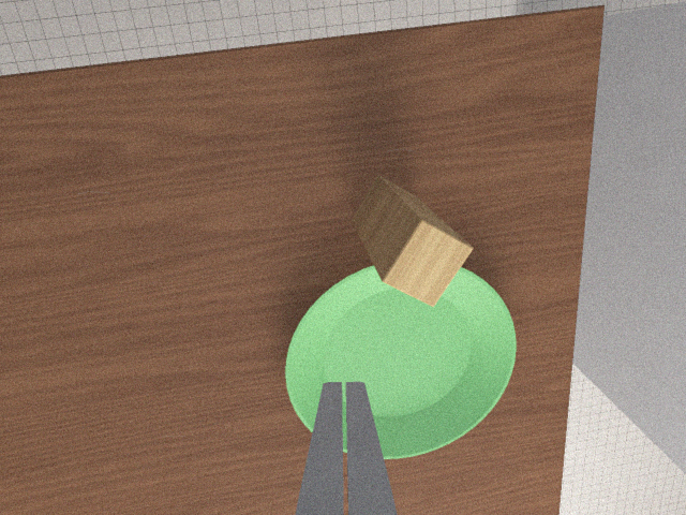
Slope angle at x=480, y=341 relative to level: 29°
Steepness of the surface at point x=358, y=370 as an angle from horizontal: 0°
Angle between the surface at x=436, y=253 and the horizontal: 0°
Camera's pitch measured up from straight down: 23°
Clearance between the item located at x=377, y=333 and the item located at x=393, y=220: 0.011m
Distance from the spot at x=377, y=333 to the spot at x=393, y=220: 0.162m
